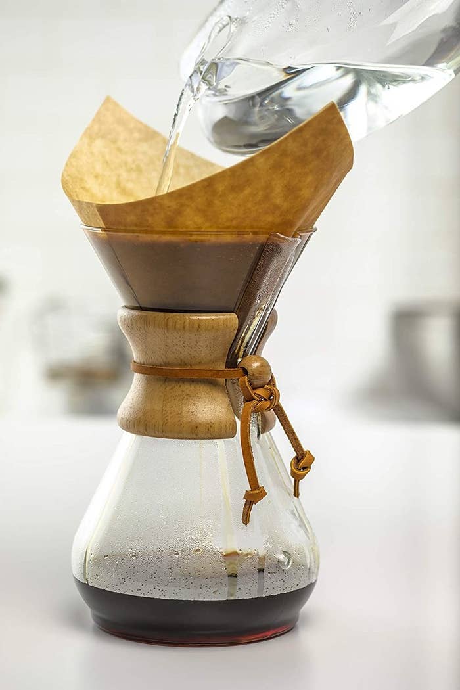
What's the overall length of the leather knot at (301, 469)?
Answer: roughly 2.5 centimetres
Quick check: how far is the dark coffee liquid at (193, 616) from the glass coffee maker at (199, 384)?
Answer: roughly 11.8 centimetres
distance the brown paper filter at (200, 183) and the leather cord at (250, 408)
Answer: roughly 11.9 centimetres
How far is the dark coffee liquid at (193, 616) from me, looking through this camera?
Answer: roughly 76.9 centimetres
